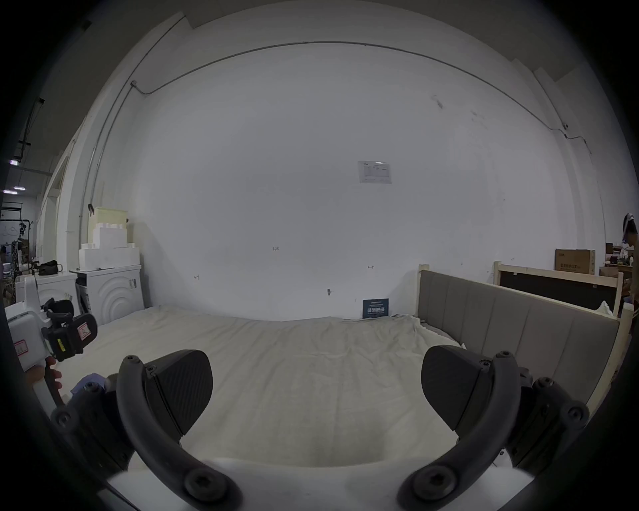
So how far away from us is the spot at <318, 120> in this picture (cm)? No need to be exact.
roughly 116 cm
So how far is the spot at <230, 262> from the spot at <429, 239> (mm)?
roughly 1396 mm
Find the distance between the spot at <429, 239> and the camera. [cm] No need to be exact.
roughly 117 cm
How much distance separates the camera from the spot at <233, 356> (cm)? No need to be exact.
roughly 67 cm
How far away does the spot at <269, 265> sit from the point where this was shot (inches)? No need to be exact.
roughly 48 in
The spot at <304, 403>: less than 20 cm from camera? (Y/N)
N
